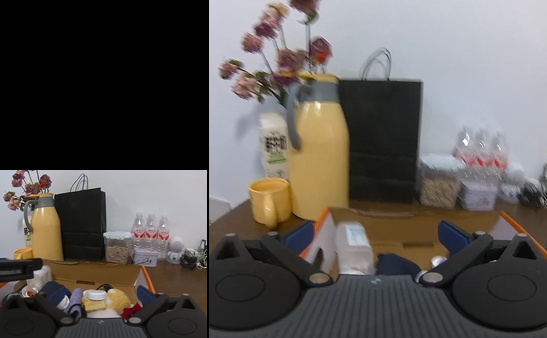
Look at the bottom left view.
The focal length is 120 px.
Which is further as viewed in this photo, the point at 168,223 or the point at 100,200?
the point at 168,223

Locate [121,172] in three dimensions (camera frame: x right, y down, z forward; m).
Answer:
(0.095, -0.419, 0.484)

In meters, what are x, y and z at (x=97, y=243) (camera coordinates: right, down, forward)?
(-0.026, -0.048, 0.507)

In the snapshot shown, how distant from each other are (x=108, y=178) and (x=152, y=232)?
0.35m

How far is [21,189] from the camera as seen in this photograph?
61.1 cm

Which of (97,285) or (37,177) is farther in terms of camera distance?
(37,177)

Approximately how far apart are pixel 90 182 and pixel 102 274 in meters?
0.49

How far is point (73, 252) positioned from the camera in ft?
1.79

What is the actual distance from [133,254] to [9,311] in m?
0.49

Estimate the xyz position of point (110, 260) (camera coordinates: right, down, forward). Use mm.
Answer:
(32, 29, 504)

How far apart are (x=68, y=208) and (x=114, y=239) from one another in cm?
26.1

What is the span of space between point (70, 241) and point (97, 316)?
1.451 feet

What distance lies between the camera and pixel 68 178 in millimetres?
541

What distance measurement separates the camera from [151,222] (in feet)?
1.70

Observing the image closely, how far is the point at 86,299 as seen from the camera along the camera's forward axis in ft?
0.55

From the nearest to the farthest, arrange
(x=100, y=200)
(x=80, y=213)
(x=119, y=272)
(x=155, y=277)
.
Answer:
(x=119, y=272) → (x=155, y=277) → (x=100, y=200) → (x=80, y=213)

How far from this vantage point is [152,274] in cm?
40.2

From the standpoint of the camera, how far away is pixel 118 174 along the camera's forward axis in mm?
492

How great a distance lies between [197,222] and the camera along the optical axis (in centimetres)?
47.0

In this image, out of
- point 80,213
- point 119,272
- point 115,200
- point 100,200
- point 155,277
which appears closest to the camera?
point 119,272

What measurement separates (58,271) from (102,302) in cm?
23.8

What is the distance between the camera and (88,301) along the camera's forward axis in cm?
16.3

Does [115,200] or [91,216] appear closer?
[91,216]
